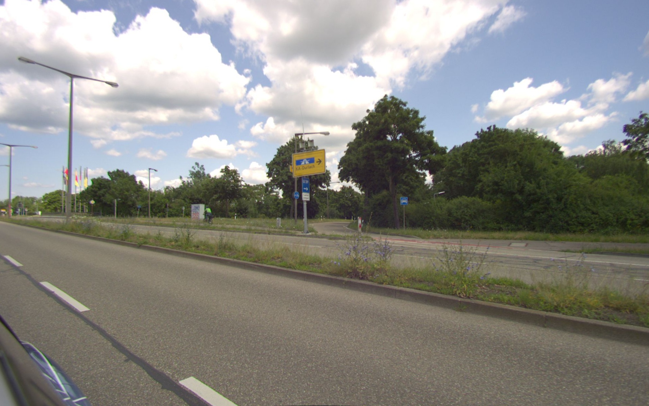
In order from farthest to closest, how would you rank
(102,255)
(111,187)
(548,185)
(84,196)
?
(84,196)
(111,187)
(548,185)
(102,255)

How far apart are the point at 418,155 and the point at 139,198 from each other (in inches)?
2616

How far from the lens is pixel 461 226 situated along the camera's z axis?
26439mm

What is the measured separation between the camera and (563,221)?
2089cm

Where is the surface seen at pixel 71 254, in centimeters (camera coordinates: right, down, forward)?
(-805, 167, 1093)

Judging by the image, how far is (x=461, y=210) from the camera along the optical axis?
86.9ft

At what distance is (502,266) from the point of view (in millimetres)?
8620

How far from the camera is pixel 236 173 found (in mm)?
62221

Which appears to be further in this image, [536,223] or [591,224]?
[536,223]

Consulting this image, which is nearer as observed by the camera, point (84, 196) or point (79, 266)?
point (79, 266)

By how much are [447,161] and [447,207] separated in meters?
4.48

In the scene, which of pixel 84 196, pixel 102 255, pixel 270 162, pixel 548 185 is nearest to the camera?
pixel 102 255

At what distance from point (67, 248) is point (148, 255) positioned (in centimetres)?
474

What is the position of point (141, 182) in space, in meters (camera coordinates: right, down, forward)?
(-39.35, -4.08, 74.54)

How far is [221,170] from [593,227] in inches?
2139

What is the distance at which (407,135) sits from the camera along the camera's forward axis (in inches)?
1129

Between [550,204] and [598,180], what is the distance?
9.56ft

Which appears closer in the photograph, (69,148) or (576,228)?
(576,228)

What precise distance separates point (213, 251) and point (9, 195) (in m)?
52.5

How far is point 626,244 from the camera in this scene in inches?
685

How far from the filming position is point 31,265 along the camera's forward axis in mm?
8886

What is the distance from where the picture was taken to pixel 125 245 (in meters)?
12.9

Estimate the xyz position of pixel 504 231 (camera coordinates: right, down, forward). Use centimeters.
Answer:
(1323, 210, 2411)
